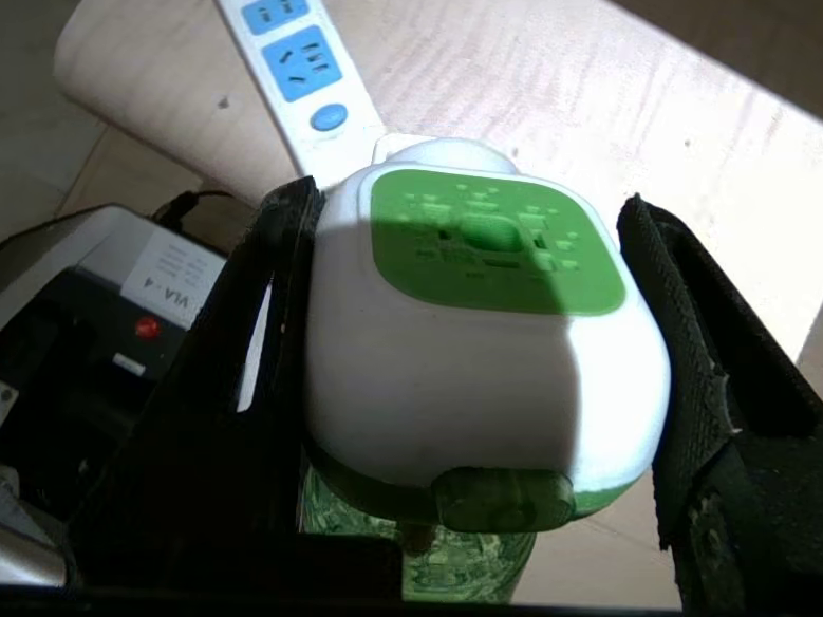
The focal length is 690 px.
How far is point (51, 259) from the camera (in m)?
0.918
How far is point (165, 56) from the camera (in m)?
0.401
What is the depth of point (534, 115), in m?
0.408
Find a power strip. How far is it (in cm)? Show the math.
Position in the image: (290, 42)
Opposite edges: (246, 61), (329, 20)
Apparent size = sqrt((329 - 246)^2 + (61 - 20)^2) = 93 px
True size: about 5.1 cm
Distance = focal length * true size / apparent size = 690 * 5.1 / 93 = 37.8 cm
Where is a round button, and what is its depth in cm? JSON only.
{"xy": [326, 118], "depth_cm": 36.7}
